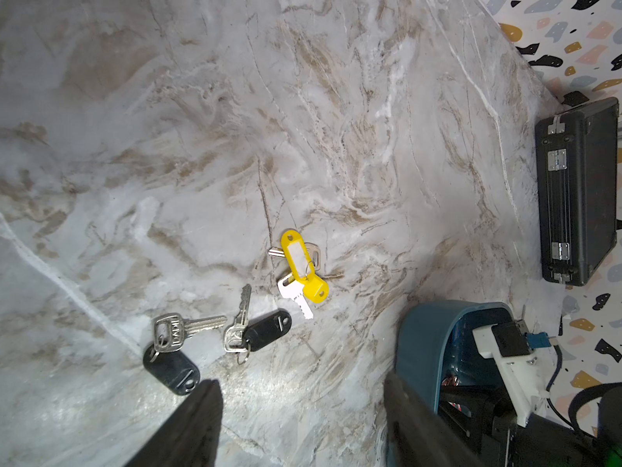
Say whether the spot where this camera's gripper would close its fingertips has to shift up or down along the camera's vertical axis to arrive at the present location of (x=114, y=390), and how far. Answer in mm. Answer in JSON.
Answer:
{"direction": "down", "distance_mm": 49}

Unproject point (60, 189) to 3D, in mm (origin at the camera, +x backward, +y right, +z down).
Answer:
(-159, -156, -25)

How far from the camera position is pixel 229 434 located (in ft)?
0.721

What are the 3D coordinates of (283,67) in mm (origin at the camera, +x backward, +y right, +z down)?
(-234, -25, -136)

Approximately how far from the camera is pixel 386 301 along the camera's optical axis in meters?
0.314

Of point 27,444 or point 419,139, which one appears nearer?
point 27,444

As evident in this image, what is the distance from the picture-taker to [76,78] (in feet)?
0.533

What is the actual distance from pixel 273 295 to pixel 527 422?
0.283m

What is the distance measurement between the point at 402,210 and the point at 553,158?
37.0 cm

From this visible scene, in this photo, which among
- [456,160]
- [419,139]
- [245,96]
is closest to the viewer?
[245,96]

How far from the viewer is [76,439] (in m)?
0.166

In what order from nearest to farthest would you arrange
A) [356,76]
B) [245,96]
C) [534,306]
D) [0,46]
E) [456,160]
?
[0,46]
[245,96]
[356,76]
[456,160]
[534,306]

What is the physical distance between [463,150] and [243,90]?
0.319 meters

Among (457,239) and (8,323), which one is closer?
(8,323)

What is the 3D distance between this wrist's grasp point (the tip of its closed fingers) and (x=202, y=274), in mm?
141

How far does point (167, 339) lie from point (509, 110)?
0.563m

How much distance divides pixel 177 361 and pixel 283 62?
0.246 meters

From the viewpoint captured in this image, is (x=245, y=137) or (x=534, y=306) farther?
(x=534, y=306)

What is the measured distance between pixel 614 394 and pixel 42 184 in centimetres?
42.2

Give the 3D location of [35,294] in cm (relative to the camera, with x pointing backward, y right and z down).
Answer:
(-15.4, -16.8, 3.5)

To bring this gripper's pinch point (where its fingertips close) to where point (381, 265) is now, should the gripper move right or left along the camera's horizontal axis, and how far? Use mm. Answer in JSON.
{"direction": "right", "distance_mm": 85}

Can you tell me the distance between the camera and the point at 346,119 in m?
0.272

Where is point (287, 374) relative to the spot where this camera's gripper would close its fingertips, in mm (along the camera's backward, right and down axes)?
(-154, -20, 73)

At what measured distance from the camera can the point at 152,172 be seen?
0.185 metres

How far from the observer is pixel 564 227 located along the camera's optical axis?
19.53 inches

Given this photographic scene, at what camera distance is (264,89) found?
0.741ft

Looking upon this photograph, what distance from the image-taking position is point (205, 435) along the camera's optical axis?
3.07 inches
